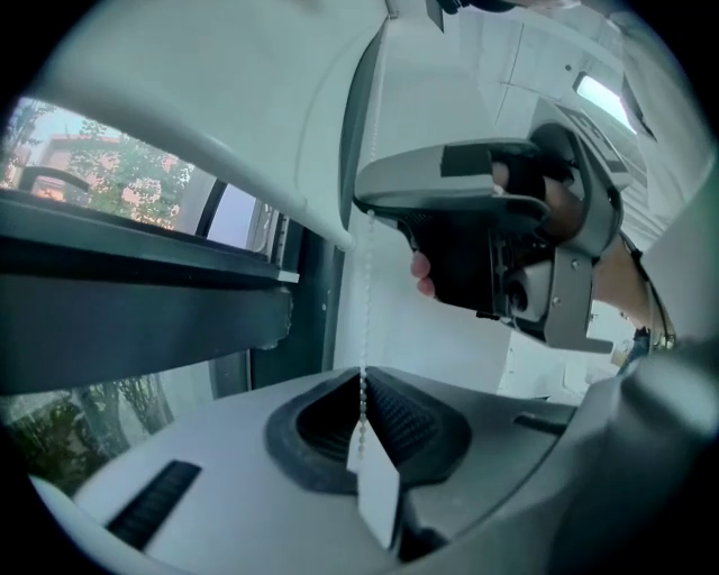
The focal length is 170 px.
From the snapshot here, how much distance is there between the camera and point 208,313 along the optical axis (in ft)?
0.356

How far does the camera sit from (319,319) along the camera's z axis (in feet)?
0.652

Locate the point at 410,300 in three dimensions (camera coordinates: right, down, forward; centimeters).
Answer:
(6.3, 1.9, 20.3)

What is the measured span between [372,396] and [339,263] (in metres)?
0.167

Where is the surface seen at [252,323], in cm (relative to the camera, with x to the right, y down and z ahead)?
(-11.0, 4.0, 15.4)

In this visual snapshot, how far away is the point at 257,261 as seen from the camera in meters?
0.138

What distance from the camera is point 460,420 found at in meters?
0.035

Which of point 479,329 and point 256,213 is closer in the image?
point 479,329

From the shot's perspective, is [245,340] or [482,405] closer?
[482,405]

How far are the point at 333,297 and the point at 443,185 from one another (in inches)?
6.35

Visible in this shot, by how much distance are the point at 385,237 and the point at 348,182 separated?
9.4cm

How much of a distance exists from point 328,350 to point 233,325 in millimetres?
115

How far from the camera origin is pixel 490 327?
0.557ft

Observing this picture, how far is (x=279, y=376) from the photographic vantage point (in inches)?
8.42

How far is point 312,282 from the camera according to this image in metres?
0.203

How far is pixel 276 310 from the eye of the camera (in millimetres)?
187

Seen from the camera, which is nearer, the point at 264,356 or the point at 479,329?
the point at 479,329
